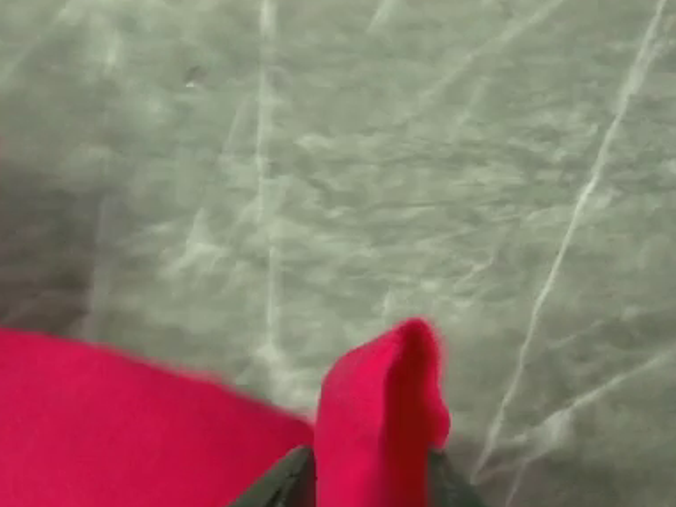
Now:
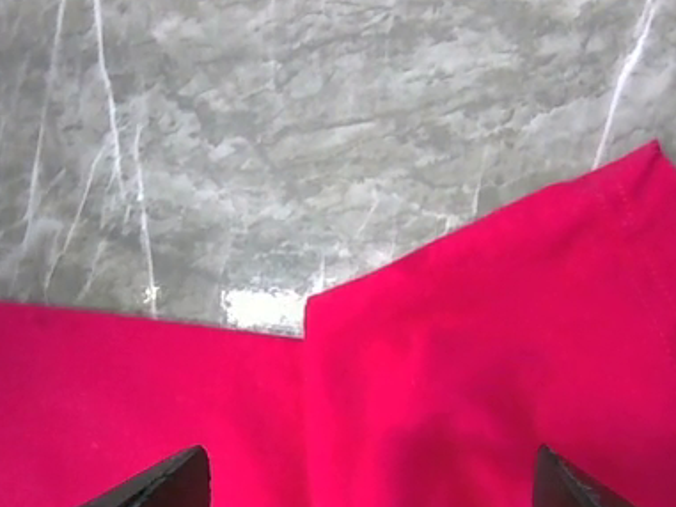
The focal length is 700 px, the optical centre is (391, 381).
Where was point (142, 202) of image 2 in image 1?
[275, 240]
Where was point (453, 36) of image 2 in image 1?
[487, 164]
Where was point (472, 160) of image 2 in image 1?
[493, 233]
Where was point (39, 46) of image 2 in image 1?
[219, 141]
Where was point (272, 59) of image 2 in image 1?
[374, 164]
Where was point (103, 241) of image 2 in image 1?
[243, 261]
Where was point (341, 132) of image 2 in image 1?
[413, 209]
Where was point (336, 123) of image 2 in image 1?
[410, 204]
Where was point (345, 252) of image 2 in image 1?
[408, 280]
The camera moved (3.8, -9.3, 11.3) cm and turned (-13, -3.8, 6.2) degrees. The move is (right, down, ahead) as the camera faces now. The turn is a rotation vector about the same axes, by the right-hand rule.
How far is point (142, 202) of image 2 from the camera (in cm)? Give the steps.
Same point in image 1: (275, 240)
Lens distortion: small
With the camera's turn undone = (275, 240) rotated by (13, 3.8, -6.2) degrees = (291, 78)
Disparity in x = 291 - 142 = 149 px
Pixels from centre = 291 - 391 = -100 px
Depth = (focal length * move right - pixels from centre * move ahead) / disparity = (700 * 3.8 - (-100) * 11.3) / 149 = (2660 - (-1130)) / 149 = 3790 / 149 = 25.4 cm
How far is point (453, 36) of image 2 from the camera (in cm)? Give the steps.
Same point in image 1: (487, 164)
Lens distortion: small
With the camera's turn undone = (487, 164) rotated by (13, 3.8, -6.2) degrees = (512, -44)
Disparity in y = -44 - 36 = -80 px
Pixels from centre = -44 - 381 = -425 px
Depth = (focal length * move down - pixels from centre * move ahead) / disparity = (700 * (-9.3) - (-425) * 11.3) / (-80) = (-6510 - (-4802.5)) / (-80) = -1707.5 / (-80) = 21.3 cm
